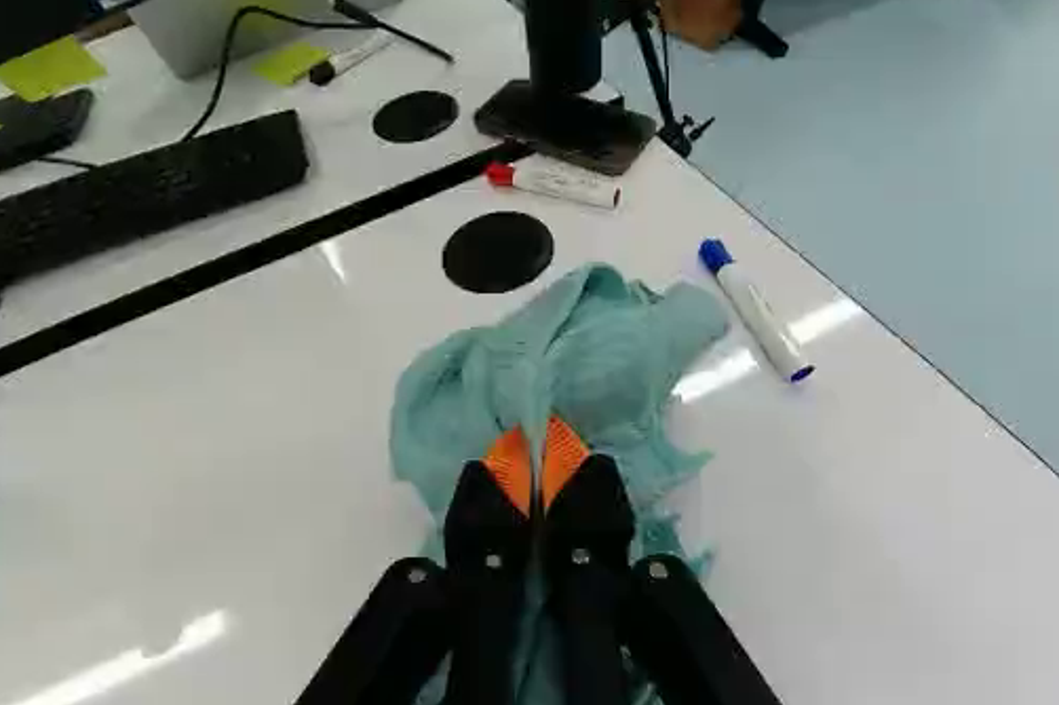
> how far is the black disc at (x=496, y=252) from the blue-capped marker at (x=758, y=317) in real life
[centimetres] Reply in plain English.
As the crow flies, the blue-capped marker at (x=758, y=317) to the black disc at (x=496, y=252) is 20.0 cm.
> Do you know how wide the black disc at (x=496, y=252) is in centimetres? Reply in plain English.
The real width of the black disc at (x=496, y=252) is roughly 8.8 cm.
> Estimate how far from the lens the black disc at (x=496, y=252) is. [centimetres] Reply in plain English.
The picture puts the black disc at (x=496, y=252) at a depth of 40.2 cm.
